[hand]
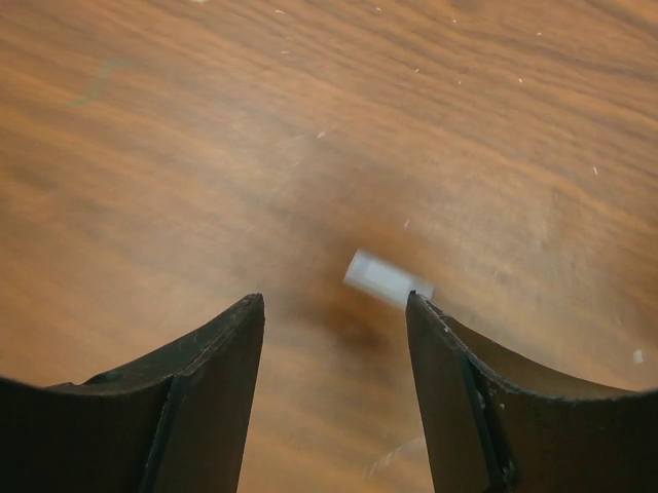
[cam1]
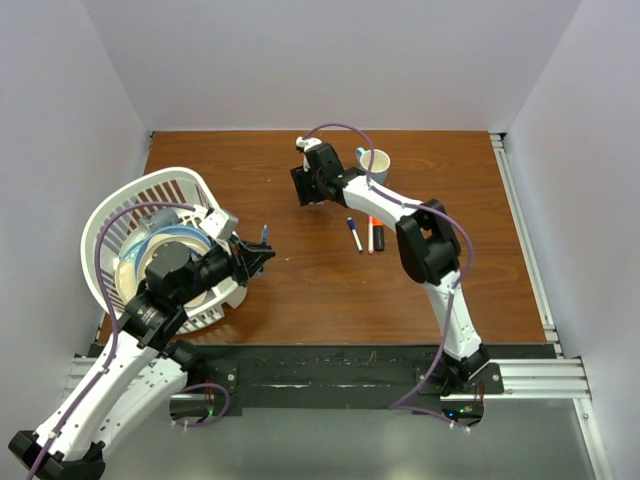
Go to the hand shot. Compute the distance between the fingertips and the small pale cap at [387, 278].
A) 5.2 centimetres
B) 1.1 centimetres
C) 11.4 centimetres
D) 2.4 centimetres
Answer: A)
